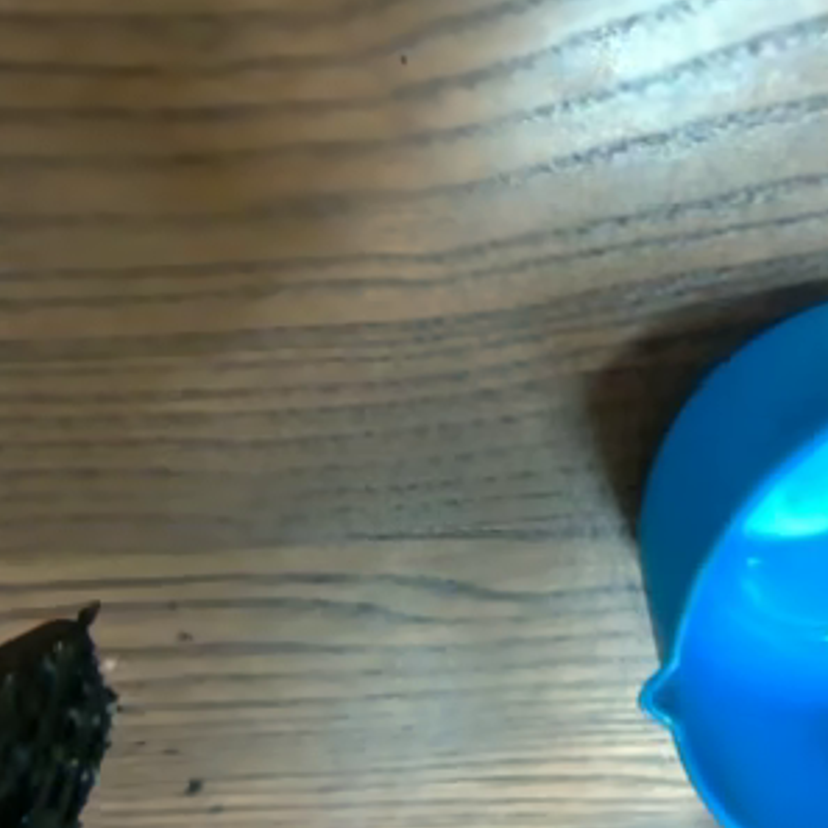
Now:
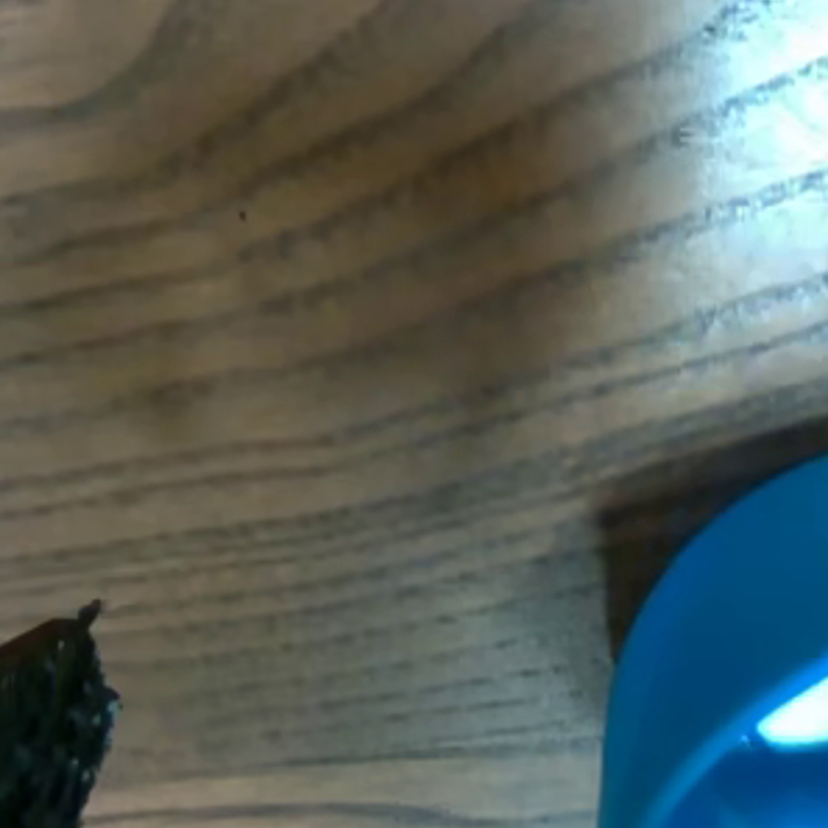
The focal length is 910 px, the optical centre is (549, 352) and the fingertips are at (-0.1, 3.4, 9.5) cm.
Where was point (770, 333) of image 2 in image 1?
[797, 210]
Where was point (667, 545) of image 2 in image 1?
[697, 368]
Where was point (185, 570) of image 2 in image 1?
[292, 360]
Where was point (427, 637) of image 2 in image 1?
[491, 433]
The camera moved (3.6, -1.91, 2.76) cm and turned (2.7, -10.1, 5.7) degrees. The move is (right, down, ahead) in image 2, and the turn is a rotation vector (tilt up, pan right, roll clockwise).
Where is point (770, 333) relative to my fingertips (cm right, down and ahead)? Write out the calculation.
In image 1: (797, 210)
Lens distortion: small
With the camera's turn undone = (797, 210) rotated by (-2.7, 10.1, -5.7) degrees = (963, 212)
Parallax in x = 963 - 770 = 193 px
Pixels from centre = 963 - 549 = 414 px
Depth = (focal length · move right - pixels from centre · move ahead) / parallax = (910 · 3.6 - 414 · 2.76) / 193 = (3276 - 1142.64) / 193 = 2133.36 / 193 = 11.1 cm
Right of the camera = (x - centre x) · depth / focal length = (770 - 549) · 11.1 / 910 = 2.7 cm
Down from the camera = (y - centre y) · depth / focal length = (333 - 352) · 11.1 / 910 = -0.2 cm
From the fingertips = (right, down, depth) - fingertips = (2.7, -0.2, 11.1) - (-0.1, 3.4, 9.5) = (2.8, -3.6, 1.6) cm
Would the fingertips close on that exact spot? no
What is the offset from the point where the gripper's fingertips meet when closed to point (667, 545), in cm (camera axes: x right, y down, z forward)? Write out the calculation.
In image 1: (697, 368)
Lens distortion: small
With the camera's turn undone = (697, 368) rotated by (-2.7, 10.1, -5.7) degrees = (872, 389)
Parallax in x = 872 - 667 = 205 px
Pixels from centre = 872 - 549 = 323 px
Depth = (focal length · move right - pixels from centre · move ahead) / parallax = (910 · 3.6 - 323 · 2.76) / 205 = (3276 - 891.48) / 205 = 2384.52 / 205 = 11.6 cm
Right of the camera = (x - centre x) · depth / focal length = (667 - 549) · 11.6 / 910 = 1.5 cm
Down from the camera = (y - centre y) · depth / focal length = (545 - 352) · 11.6 / 910 = 2.5 cm
From the fingertips = (right, down, depth) - fingertips = (1.5, 2.5, 11.6) - (-0.1, 3.4, 9.5) = (1.6, -0.9, 2.1) cm
Would the fingertips close on that exact spot? no
